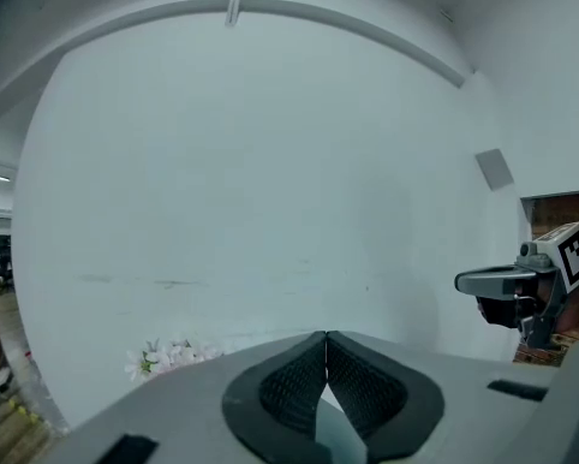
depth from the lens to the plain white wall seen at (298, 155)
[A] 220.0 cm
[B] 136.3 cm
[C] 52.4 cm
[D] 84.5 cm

C

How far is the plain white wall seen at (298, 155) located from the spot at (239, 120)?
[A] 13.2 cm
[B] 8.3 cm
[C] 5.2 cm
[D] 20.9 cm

D

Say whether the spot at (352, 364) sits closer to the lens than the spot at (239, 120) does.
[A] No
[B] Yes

B

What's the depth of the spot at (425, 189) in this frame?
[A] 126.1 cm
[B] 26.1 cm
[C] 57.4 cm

C

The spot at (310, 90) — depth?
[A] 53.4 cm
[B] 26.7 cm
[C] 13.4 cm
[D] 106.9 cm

A

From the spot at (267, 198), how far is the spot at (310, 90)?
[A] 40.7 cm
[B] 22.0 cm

A

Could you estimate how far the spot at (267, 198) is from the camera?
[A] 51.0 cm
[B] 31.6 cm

A

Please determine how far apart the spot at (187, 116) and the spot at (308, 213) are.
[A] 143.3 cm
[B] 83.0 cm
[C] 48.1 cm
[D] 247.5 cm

C

